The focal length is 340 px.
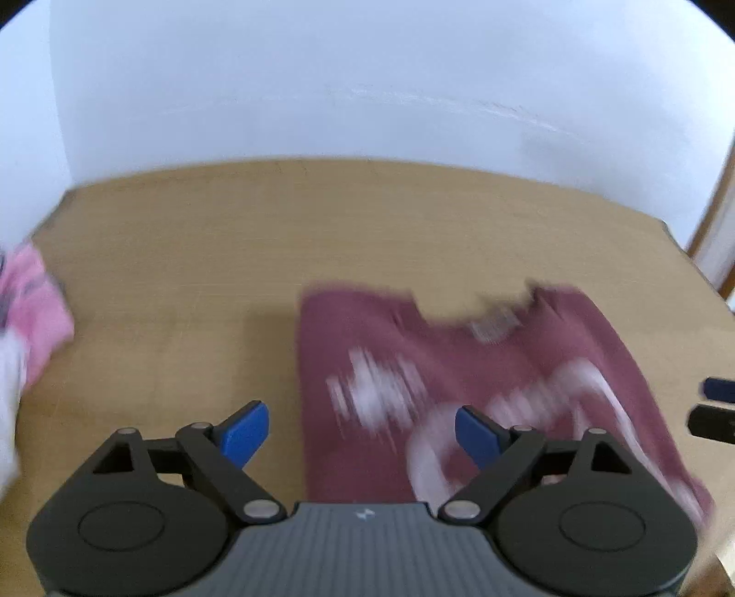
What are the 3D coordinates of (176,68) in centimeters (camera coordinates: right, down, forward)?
(-36.5, -48.7, 44.2)

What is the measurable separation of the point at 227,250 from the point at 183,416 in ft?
0.704

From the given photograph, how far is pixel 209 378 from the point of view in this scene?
0.281 metres

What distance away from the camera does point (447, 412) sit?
0.691ft

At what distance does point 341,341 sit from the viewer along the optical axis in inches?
9.61

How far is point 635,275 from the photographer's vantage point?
457 millimetres

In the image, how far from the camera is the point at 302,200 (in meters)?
0.468

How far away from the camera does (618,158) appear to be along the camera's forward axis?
657 mm

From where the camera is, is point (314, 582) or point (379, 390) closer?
point (314, 582)

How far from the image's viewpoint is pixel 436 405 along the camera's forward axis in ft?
0.702

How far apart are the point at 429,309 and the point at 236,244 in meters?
0.244

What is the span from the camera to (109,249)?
1.225ft

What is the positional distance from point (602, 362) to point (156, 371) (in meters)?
0.402

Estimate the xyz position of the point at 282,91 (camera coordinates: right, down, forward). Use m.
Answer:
(-0.159, -0.437, 0.525)

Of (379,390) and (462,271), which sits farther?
(462,271)

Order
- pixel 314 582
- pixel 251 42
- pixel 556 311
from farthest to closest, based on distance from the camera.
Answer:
pixel 251 42 → pixel 556 311 → pixel 314 582

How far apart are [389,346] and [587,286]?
0.343 metres

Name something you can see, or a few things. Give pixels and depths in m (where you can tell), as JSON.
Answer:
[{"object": "pink cloth", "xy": [32, 316]}, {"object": "maroon shirt", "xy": [483, 367], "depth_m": 0.249}]
